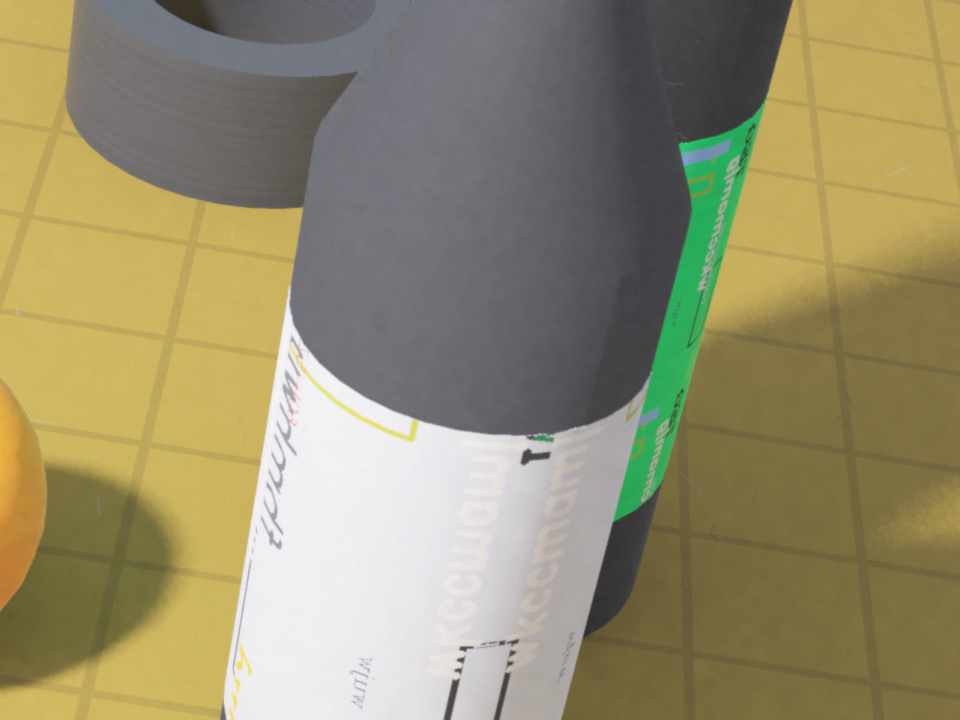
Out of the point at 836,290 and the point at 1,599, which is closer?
the point at 1,599

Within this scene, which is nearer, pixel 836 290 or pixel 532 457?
pixel 532 457

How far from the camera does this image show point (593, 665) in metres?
0.72

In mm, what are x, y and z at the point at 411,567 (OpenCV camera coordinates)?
(-14, 42, 557)

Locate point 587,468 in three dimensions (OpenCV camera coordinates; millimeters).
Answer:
(22, 22, 554)

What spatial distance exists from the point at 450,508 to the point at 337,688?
0.06m

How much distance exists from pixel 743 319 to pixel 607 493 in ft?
0.98

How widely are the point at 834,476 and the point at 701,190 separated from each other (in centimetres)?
18.1

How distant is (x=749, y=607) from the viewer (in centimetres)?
74.6

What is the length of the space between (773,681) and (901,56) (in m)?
0.36

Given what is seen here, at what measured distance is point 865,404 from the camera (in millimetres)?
833

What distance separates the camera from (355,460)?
548 mm

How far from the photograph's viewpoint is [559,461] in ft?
1.79

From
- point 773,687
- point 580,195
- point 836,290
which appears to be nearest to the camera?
point 580,195

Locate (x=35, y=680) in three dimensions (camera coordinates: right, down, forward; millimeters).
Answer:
(-109, 78, 676)

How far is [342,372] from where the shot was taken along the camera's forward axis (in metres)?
0.54

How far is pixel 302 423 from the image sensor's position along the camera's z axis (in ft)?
1.83

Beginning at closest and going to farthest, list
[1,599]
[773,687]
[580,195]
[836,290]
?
[580,195]
[1,599]
[773,687]
[836,290]

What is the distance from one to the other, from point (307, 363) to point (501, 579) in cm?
5.9

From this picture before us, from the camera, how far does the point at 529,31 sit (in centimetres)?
50.6

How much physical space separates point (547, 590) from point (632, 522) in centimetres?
14.2

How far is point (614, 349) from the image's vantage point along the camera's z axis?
0.54 metres
